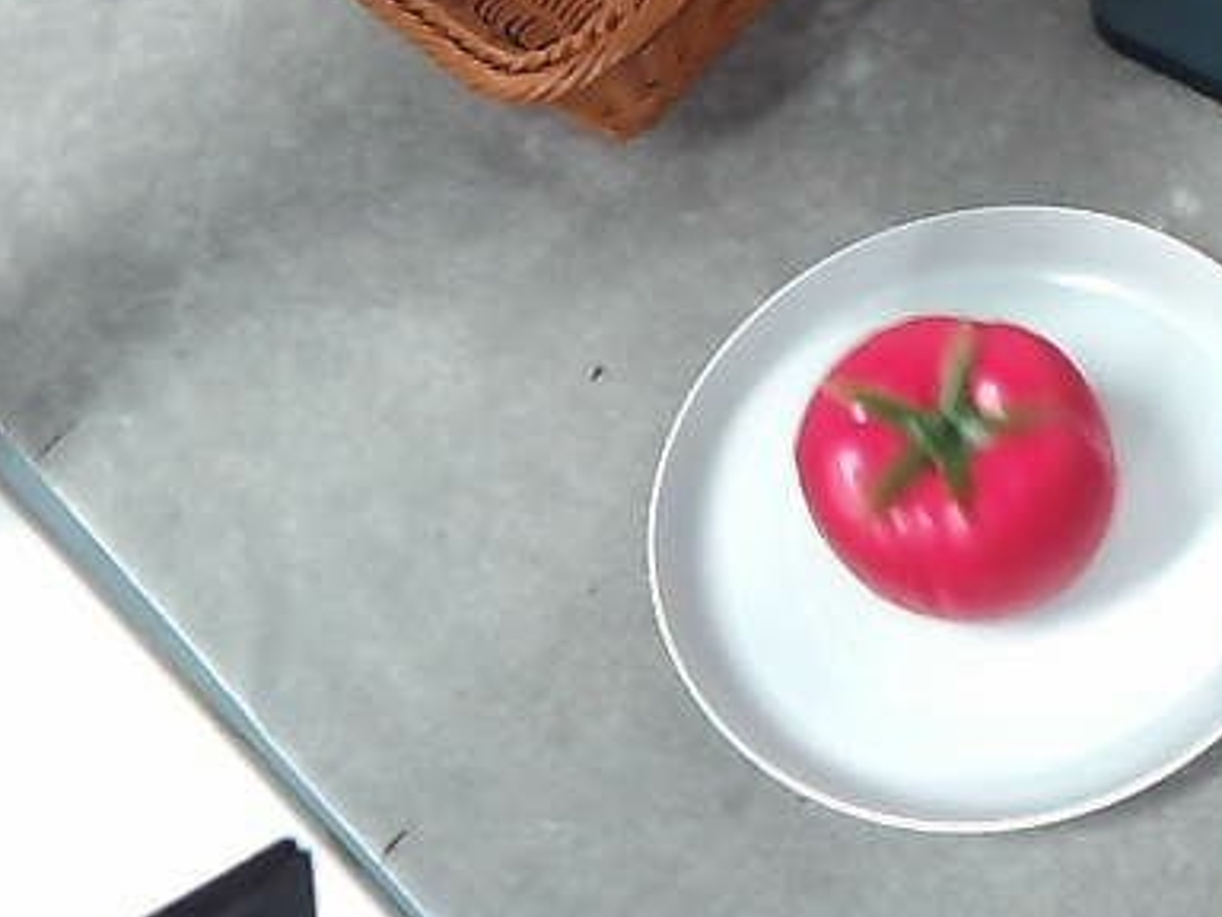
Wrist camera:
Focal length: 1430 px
If the image were mirrored left to right before planning, on which side, left or right, would the tomato located at (956,456) appear?
Answer:
left
Which is less likely to get stuck when fed through a small hole, the tomato located at (956,456) or the round white plate located at (1042,714)?
Answer:
the tomato
Suppose a toy car drives from the round white plate located at (1042,714) straight to the photo's right side. Does it have to cross the middle of the photo?
Answer:
no
